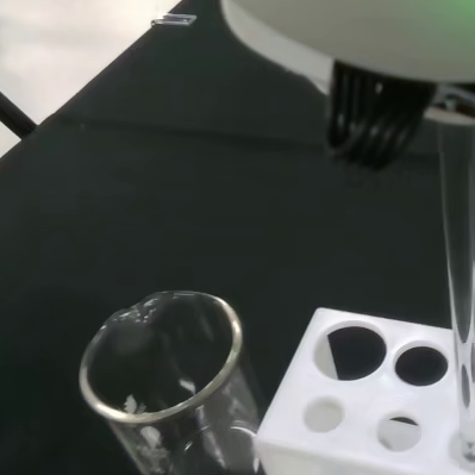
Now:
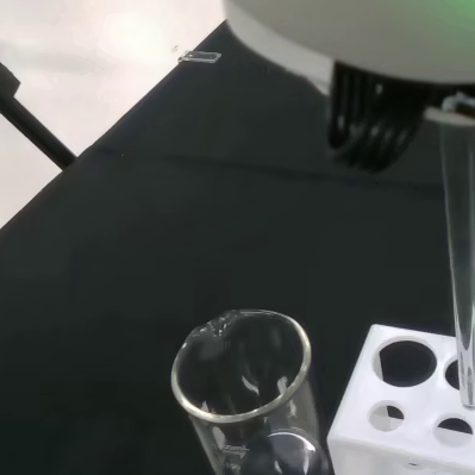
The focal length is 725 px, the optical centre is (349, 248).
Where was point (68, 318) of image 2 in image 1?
[9, 300]
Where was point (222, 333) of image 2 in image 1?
[147, 320]
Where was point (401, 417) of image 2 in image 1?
[341, 416]
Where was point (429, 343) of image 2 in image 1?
[379, 329]
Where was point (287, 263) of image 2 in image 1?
[249, 239]
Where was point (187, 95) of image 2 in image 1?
[156, 61]
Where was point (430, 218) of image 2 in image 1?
[407, 189]
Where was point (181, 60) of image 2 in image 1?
[154, 23]
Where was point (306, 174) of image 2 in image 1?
[276, 143]
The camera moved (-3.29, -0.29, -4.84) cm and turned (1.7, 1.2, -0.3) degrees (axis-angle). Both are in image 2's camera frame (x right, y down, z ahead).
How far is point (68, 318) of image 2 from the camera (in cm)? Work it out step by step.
In image 1: (9, 300)
Lens distortion: small
With the camera's turn undone = (9, 300) rotated by (-1.7, -1.2, 0.3) degrees = (-11, 320)
Shift in x = -11 - 68 = -79 px
Pixels from centre = -11 - 349 = -360 px
Depth = (focal length * move right - pixels from centre * move ahead) / shift = (725 * (-3.29) - (-360) * (-4.84)) / (-79) = (-2385.25 - 1742.4) / (-79) = -4127.65 / (-79) = 52.2 cm
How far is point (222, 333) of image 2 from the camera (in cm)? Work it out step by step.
In image 1: (147, 320)
Lens distortion: small
With the camera's turn undone = (147, 320) rotated by (-1.7, -1.2, 0.3) degrees = (129, 341)
Shift in x = 129 - 222 = -93 px
Pixels from centre = 129 - 349 = -220 px
Depth = (focal length * move right - pixels from centre * move ahead) / shift = (725 * (-3.29) - (-220) * (-4.84)) / (-93) = (-2385.25 - 1064.8) / (-93) = -3450.05 / (-93) = 37.1 cm
